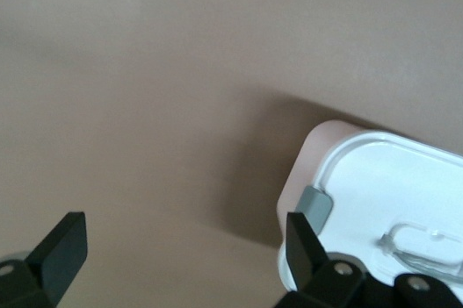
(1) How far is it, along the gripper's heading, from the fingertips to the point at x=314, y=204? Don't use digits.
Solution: twenty-two centimetres
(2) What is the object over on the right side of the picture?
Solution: It looks like a pale pink container with a white lid and a grey latch.
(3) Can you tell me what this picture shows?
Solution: Two black gripper fingers reach in at the bottom of the view over a plain beige surface, with a white-lidded, pale pink container at the right.
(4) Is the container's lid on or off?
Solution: The lid appears to be on, covering the top of the container.
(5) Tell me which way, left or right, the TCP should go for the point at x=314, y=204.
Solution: right
